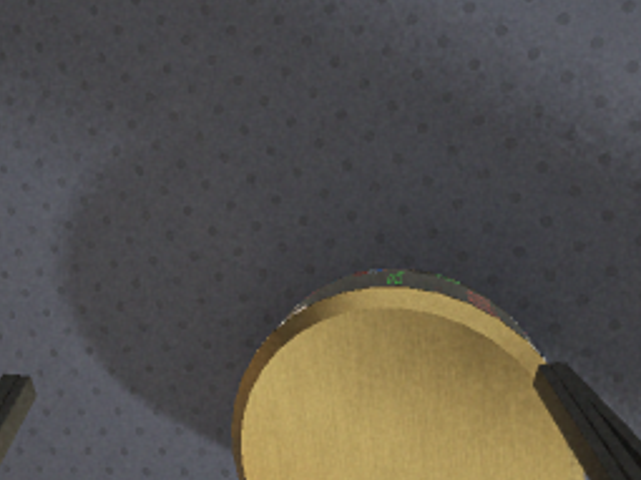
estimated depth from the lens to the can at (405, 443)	12.8cm
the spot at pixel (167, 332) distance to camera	17.3cm
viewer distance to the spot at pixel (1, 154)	17.6cm
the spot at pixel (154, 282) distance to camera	17.2cm
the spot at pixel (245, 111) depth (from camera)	16.0cm
